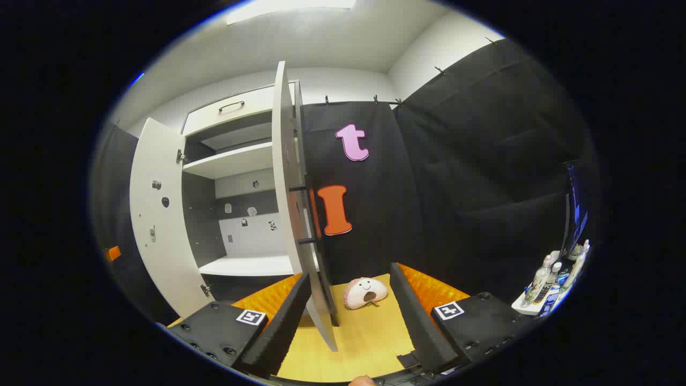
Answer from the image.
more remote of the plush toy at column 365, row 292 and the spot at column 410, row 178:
The spot at column 410, row 178
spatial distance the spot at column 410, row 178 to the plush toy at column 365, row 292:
914 mm
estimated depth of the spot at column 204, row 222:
542 mm
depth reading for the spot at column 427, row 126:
1056 mm
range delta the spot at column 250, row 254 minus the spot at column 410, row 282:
579 mm
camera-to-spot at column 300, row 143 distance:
553 mm
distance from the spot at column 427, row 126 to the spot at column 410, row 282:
1287 mm
